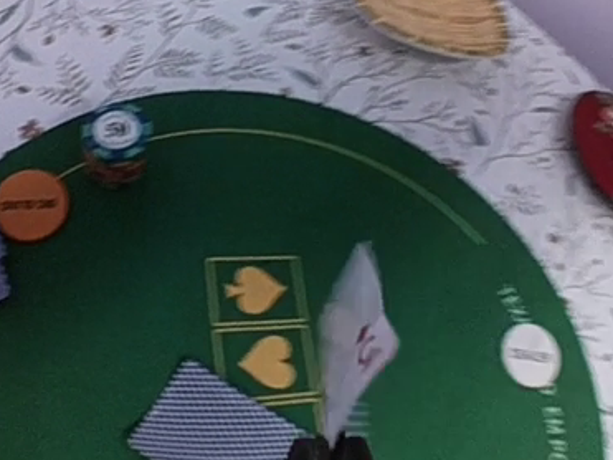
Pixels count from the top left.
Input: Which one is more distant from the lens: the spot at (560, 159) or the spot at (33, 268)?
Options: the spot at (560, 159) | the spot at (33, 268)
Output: the spot at (560, 159)
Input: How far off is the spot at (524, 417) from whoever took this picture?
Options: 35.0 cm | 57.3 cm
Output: 35.0 cm
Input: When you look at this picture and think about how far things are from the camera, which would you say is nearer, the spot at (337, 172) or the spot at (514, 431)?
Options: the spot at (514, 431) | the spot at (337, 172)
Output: the spot at (514, 431)
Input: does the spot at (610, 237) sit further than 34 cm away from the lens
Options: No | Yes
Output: Yes
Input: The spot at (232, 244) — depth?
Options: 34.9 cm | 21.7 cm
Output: 34.9 cm
